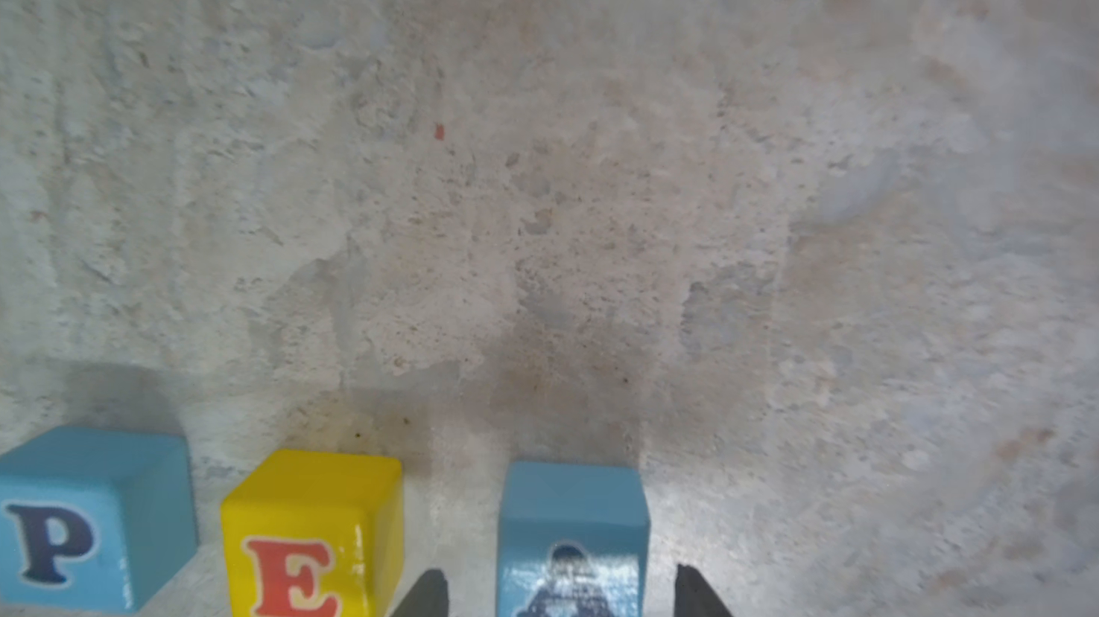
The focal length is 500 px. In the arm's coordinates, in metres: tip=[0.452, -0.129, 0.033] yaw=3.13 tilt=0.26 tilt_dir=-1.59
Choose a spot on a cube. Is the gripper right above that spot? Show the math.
Cube: at (314, 518)
Spot straight below the gripper: (564, 583)
Error right in the image ~ -0.046 m
Error up in the image ~ 0.012 m
Image right, in the arm's axes = (cos(yaw), sin(yaw)) = (cos(3.13), sin(3.13)) = (-1.000, 0.012)
Image up, in the arm's axes = (-sin(yaw), cos(yaw)) = (-0.012, -1.000)
Move = error right * image right + error up * image up = -0.046 * (-1.000, 0.012) + 0.012 * (-0.012, -1.000) = (0.046, -0.013) m
Target = tip + move = (0.452, -0.129) + (0.046, -0.013) = (0.498, -0.142) m
Length of the move = sqrt(0.046**2 + (-0.013)**2) = 0.048 m
Lined up (within 0.02 m)? 0.048 >= 0.02, so no
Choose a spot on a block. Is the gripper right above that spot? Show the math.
Block: at (86, 496)
Spot straight below the gripper: (564, 583)
Error right in the image ~ -0.089 m
Error up in the image ~ 0.016 m
Image right, in the arm's axes = (cos(yaw), sin(yaw)) = (cos(3.13), sin(3.13)) = (-1.000, 0.012)
Image up, in the arm's axes = (-sin(yaw), cos(yaw)) = (-0.012, -1.000)
Move = error right * image right + error up * image up = -0.089 * (-1.000, 0.012) + 0.016 * (-0.012, -1.000) = (0.089, -0.017) m
Target = tip + move = (0.452, -0.129) + (0.089, -0.017) = (0.541, -0.146) m
Length of the move = sqrt(0.089**2 + (-0.017)**2) = 0.091 m
Lined up (within 0.02 m)? 0.091 >= 0.02, so no
